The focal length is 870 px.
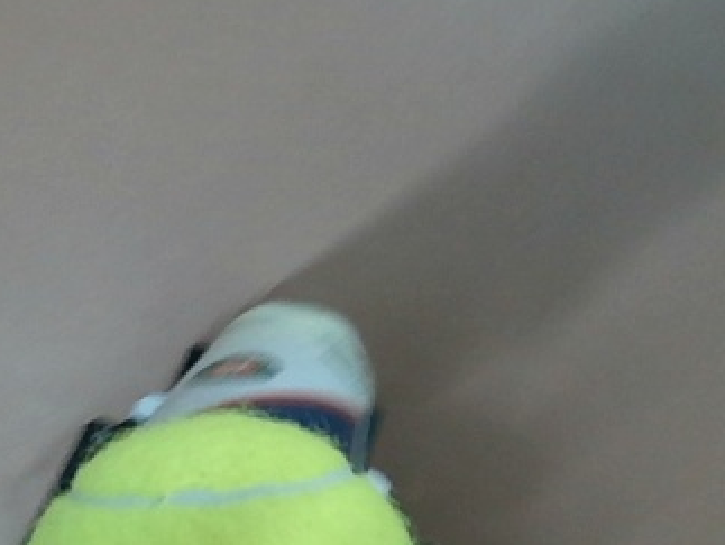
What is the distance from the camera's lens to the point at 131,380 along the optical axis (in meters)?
0.396

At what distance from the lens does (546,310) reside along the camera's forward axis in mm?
384

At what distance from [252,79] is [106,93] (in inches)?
2.57

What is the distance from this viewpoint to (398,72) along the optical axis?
14.46 inches

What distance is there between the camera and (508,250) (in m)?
0.379

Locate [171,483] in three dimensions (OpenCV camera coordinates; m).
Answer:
(-0.030, 0.033, 0.133)

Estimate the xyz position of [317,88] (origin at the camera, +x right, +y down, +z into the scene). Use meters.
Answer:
(-0.020, -0.078, 0.370)

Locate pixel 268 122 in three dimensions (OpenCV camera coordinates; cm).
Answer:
(-4.1, -6.5, 37.3)

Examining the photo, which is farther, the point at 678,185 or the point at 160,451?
the point at 678,185

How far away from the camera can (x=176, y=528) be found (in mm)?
126

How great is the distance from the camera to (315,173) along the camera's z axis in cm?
37.7

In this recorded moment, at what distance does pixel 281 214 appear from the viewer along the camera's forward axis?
380 millimetres

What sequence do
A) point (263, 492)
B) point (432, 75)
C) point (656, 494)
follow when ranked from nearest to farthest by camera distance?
point (263, 492) → point (432, 75) → point (656, 494)

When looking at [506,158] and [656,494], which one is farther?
[656,494]

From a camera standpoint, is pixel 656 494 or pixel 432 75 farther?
pixel 656 494

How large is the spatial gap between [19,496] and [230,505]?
1.067 feet

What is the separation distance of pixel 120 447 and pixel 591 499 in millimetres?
299

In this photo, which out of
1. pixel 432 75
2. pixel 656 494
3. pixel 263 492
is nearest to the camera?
pixel 263 492

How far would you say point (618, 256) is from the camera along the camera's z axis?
378mm

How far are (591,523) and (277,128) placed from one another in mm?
225

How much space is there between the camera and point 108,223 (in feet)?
1.257

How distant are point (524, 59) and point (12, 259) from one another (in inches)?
9.56

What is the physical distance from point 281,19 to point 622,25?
0.139 meters
